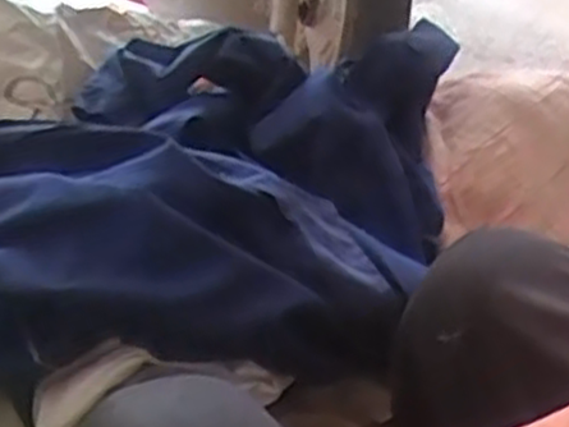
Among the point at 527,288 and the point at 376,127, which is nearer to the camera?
the point at 527,288

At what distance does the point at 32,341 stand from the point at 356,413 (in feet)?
1.005

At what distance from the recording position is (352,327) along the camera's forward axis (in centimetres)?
73.8

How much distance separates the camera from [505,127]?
0.948 m

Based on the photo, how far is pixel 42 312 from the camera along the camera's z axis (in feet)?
2.338

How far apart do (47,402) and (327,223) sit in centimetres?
26.3

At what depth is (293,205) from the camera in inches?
29.43

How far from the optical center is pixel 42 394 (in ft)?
2.494

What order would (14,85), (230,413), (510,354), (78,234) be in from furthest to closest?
(14,85)
(78,234)
(510,354)
(230,413)

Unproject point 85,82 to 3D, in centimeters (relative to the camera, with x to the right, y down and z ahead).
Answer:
(-18.5, -12.1, 88.7)

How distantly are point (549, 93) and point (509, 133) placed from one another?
0.073 m

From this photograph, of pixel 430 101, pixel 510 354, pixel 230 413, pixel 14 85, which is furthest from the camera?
pixel 430 101

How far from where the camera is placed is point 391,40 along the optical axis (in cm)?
93.2

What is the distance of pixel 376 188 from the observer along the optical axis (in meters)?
0.873

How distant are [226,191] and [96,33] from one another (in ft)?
0.960

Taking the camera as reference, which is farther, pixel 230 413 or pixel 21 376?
pixel 21 376

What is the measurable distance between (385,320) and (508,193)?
241 millimetres

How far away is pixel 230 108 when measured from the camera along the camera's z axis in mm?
894

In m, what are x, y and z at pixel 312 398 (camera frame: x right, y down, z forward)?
(0.025, 0.165, 0.844)

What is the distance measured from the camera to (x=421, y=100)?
957mm

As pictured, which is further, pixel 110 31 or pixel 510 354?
pixel 110 31

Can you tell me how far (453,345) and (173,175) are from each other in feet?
0.977

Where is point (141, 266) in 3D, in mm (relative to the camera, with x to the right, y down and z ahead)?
(-103, 38, 687)
